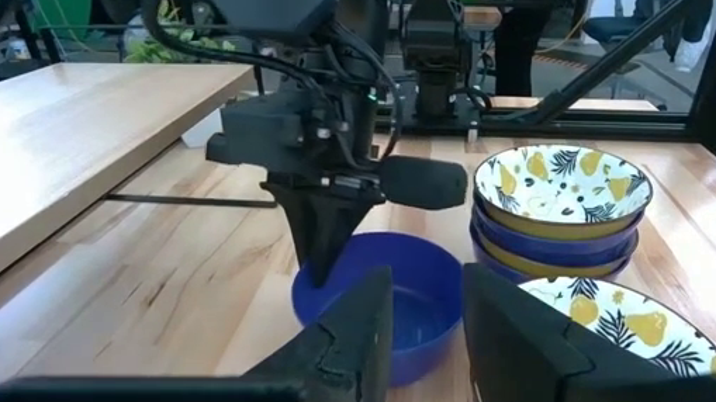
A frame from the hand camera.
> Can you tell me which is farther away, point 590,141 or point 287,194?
point 590,141
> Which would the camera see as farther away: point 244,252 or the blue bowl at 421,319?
point 244,252
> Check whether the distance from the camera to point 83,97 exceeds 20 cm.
Yes
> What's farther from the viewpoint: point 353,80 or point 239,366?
point 239,366
